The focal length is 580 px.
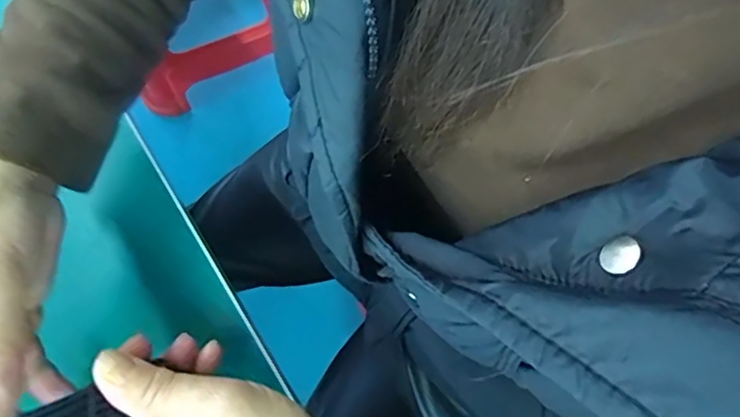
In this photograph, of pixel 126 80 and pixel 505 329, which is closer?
pixel 505 329

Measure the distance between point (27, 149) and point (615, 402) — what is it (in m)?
0.253

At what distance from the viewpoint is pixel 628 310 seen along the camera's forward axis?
123mm

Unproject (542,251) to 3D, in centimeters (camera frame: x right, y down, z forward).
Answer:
(4.9, 1.2, 16.7)

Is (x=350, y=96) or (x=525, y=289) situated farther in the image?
(x=350, y=96)

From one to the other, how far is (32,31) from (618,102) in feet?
0.840

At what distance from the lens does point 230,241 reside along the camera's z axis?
61.9cm

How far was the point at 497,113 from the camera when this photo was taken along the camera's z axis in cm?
20.5

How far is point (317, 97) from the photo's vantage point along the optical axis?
0.682 feet

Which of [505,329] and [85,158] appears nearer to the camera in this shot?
[505,329]

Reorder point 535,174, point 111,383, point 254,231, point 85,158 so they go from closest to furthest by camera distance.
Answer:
point 535,174, point 111,383, point 85,158, point 254,231

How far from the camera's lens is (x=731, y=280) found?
12.0 centimetres

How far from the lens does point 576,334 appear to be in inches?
5.05

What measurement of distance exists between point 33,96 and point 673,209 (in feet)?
0.838

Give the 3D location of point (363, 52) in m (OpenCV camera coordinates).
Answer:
(-0.002, -0.053, 0.191)

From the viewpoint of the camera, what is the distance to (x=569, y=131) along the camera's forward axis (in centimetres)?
18.2

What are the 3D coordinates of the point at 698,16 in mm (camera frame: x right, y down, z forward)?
(86, -50, 147)

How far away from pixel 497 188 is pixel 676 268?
0.092 metres

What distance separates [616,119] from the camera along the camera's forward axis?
0.556ft

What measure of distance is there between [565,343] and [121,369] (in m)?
0.187

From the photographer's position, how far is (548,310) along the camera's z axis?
0.135 metres

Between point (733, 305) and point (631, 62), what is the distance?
0.075 meters

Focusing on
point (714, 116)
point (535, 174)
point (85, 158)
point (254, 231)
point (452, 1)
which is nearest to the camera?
point (714, 116)
